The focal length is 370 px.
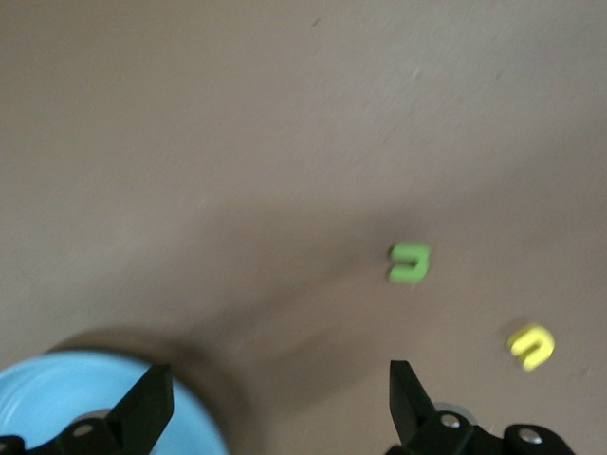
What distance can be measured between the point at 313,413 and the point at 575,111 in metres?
0.267

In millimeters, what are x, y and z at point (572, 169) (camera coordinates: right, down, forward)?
(170, -40, 233)

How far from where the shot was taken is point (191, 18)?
8.76 inches

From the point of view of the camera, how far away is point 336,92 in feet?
0.749

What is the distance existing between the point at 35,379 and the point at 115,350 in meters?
0.056

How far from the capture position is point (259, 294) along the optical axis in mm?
251

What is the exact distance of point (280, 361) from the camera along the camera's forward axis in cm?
25.9

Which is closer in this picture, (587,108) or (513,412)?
(587,108)

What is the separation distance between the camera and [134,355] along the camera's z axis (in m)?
0.261

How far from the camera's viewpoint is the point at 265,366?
26.0 cm

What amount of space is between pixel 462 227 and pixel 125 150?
0.225 m

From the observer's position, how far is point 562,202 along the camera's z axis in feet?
0.777

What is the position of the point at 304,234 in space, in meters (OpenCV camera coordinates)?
(-0.001, 0.002, 0.244)

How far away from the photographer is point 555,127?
0.753 ft

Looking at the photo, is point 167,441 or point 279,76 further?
point 167,441

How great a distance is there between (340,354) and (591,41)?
0.253m

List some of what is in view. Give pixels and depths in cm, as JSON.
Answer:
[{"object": "blue plate", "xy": [66, 397], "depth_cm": 26.2}]

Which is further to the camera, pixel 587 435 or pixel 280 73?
pixel 587 435
